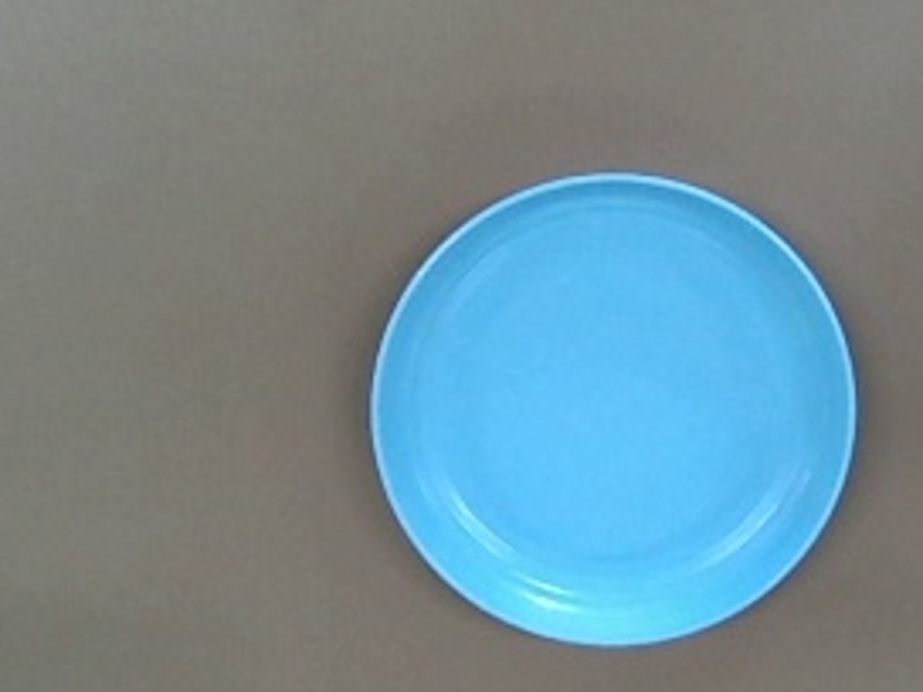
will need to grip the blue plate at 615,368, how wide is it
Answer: approx. 19.7 centimeters
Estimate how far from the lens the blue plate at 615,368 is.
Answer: approx. 55.1 centimeters
